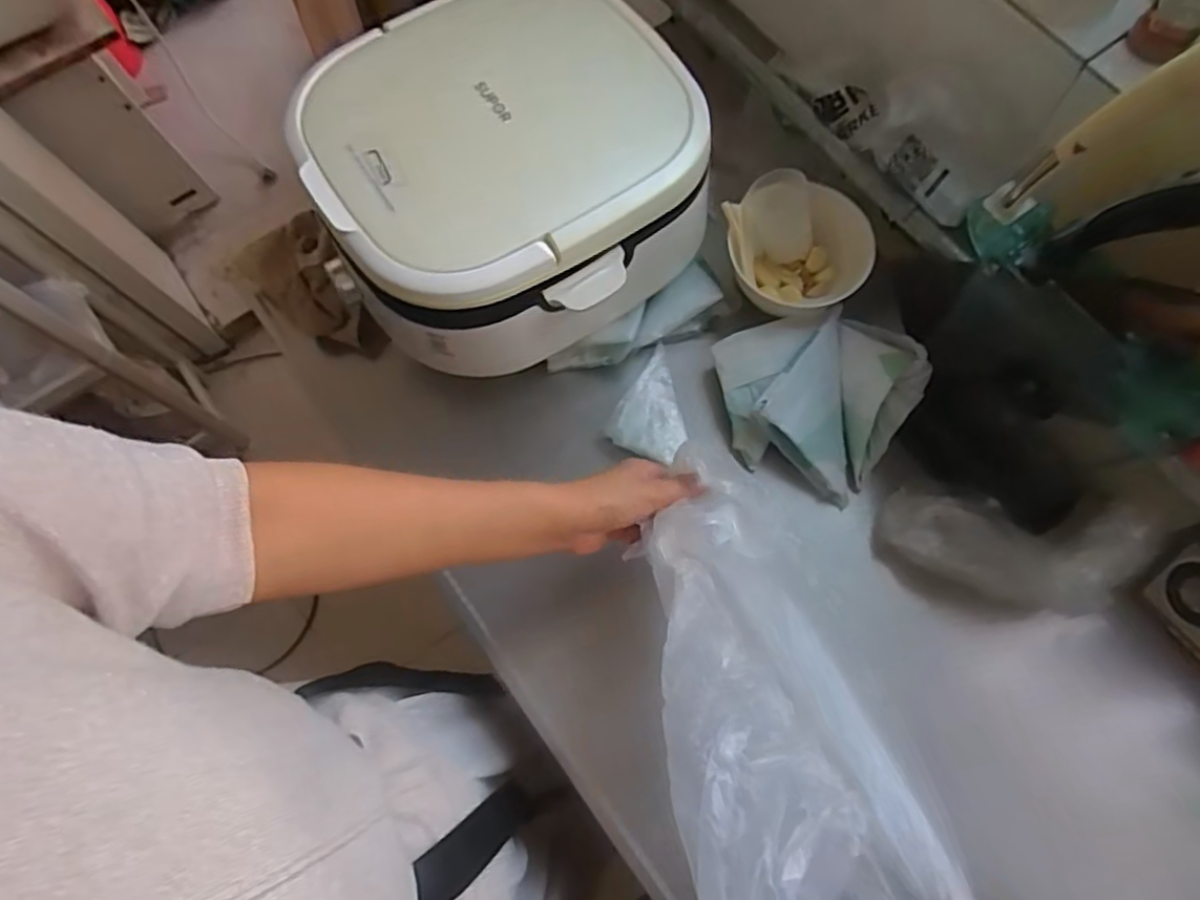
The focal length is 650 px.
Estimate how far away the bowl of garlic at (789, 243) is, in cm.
62.5
